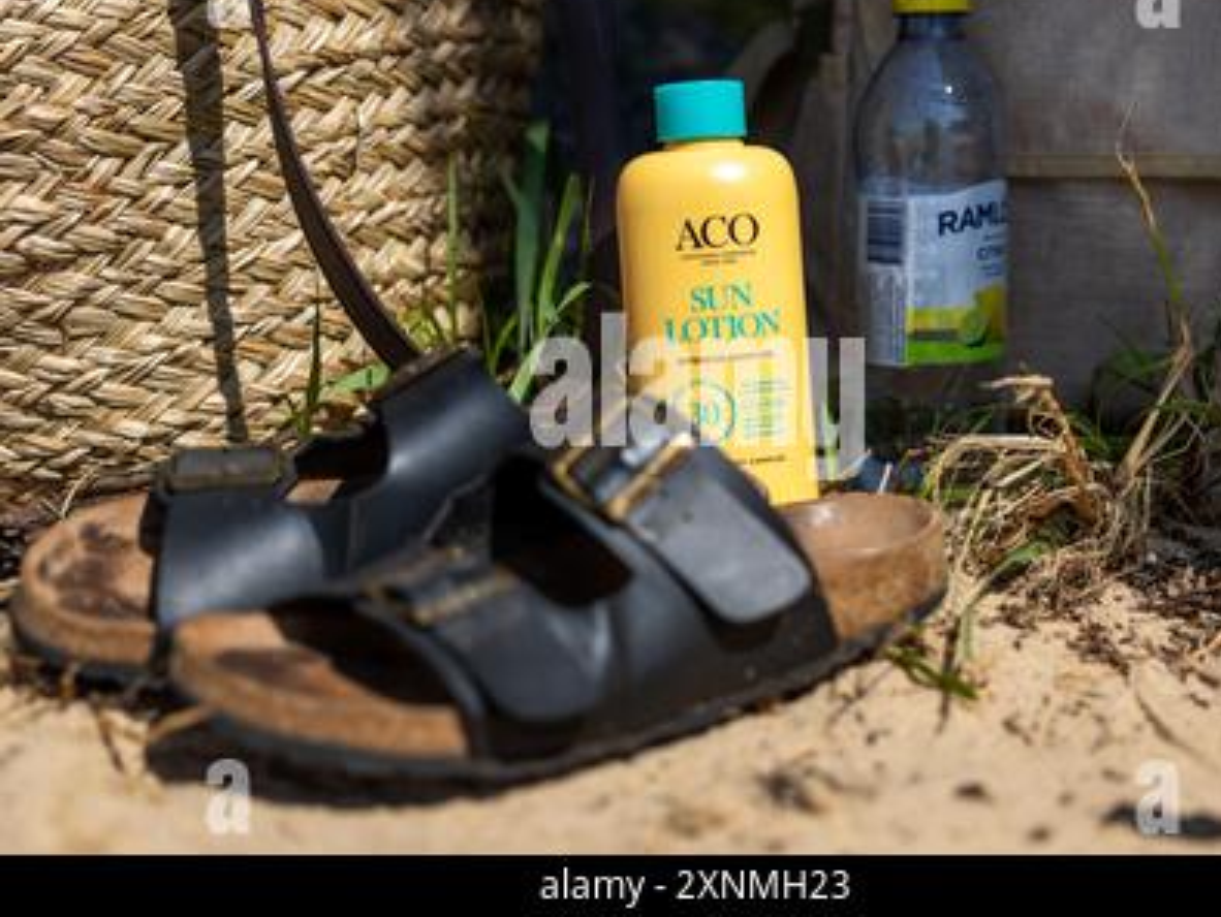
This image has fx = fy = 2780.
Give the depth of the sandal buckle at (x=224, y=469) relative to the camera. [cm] ~93.8 cm
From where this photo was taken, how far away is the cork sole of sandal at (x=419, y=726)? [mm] ~835 mm
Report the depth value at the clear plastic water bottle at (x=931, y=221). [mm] ~1113 mm
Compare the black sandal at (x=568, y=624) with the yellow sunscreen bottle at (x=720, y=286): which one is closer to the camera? the black sandal
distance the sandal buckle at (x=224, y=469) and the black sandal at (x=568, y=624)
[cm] ~15.5 cm
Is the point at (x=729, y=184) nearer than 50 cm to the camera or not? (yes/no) no
